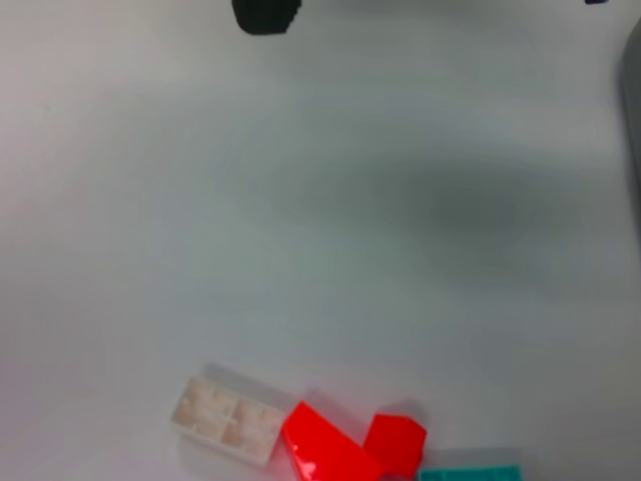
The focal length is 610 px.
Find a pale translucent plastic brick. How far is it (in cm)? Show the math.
Position in the image: (216, 416)
Edges: (179, 399), (275, 441)
Size in the image = √((275 − 179)² + (441 − 399)²) = 105 px
Real size ≈ 3.2 cm
Distance = focal length × real size ÷ size in the image = 610 × 3.2 ÷ 105 = 18.6 cm
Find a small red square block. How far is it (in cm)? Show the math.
Position in the image: (395, 441)
Edges: (367, 437), (422, 451)
Size in the image = √((422 − 367)² + (451 − 437)²) = 57 px
Real size ≈ 1.7 cm
Distance = focal length × real size ÷ size in the image = 610 × 1.7 ÷ 57 = 18.2 cm
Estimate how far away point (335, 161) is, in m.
0.24
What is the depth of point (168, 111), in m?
0.24
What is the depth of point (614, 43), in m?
0.28
